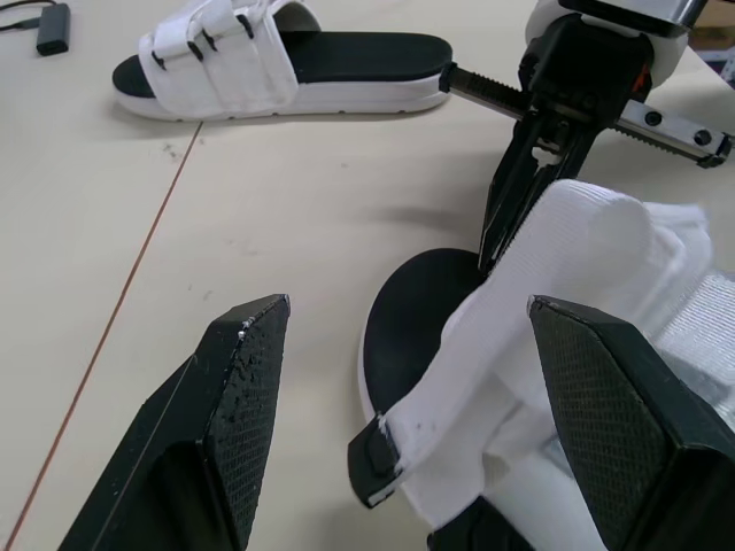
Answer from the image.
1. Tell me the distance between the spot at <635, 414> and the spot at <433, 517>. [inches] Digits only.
3.2
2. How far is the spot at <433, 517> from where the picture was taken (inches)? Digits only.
5.0
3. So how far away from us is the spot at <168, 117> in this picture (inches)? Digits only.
13.1
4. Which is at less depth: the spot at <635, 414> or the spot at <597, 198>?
spot at <635, 414>
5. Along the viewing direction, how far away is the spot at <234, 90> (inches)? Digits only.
12.2
